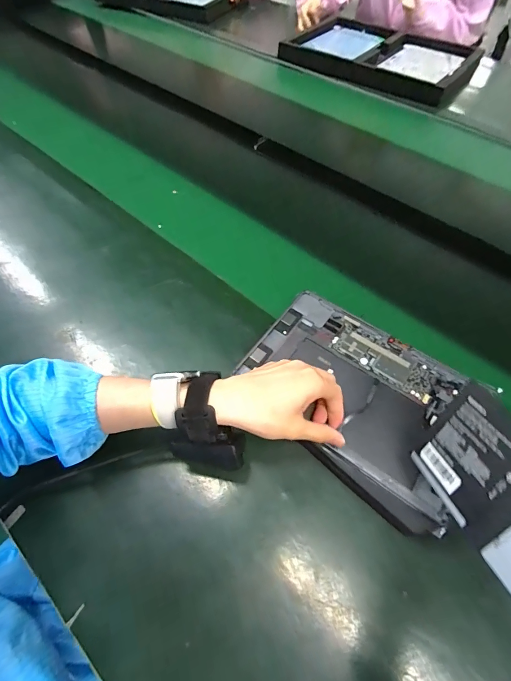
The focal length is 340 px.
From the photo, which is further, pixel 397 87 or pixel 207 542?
pixel 397 87

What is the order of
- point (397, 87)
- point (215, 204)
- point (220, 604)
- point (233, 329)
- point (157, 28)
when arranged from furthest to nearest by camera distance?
point (157, 28)
point (397, 87)
point (215, 204)
point (233, 329)
point (220, 604)

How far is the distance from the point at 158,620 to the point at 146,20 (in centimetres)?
165.2

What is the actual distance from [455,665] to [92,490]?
0.376 m

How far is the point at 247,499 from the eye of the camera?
0.365m

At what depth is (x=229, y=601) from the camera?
31.4 centimetres

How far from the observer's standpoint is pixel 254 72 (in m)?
1.014

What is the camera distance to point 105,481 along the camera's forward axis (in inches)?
14.39

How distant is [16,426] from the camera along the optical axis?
28.9 centimetres

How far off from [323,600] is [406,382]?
240 mm

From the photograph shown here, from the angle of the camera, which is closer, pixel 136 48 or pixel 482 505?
pixel 482 505

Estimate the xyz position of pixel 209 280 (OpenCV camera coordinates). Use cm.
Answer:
(-7.2, -8.8, 50.5)

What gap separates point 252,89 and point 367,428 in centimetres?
92.4

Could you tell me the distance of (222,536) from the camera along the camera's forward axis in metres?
0.345

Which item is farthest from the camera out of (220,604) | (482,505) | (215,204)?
(215,204)

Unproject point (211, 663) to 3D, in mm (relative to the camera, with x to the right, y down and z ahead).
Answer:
(-40, 291, 290)

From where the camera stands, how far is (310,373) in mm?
316

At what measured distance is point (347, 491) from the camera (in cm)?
37.4

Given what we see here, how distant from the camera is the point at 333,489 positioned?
0.376m

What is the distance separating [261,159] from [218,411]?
645 mm

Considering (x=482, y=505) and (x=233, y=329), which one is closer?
(x=482, y=505)

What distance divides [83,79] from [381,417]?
4.021 ft

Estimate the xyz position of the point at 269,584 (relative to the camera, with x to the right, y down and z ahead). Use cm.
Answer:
(1.3, 23.8, 31.9)
